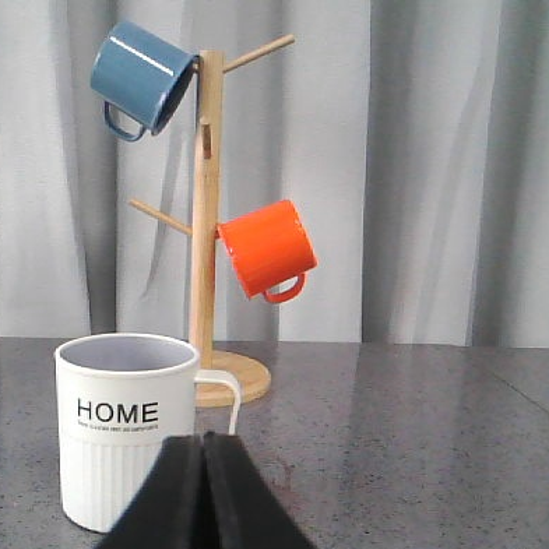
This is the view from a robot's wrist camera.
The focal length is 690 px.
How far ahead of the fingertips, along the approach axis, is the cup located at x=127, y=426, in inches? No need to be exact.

9 in

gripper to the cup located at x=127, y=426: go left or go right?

Left

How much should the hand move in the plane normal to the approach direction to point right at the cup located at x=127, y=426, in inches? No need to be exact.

Left by 2 in; down by 4 in

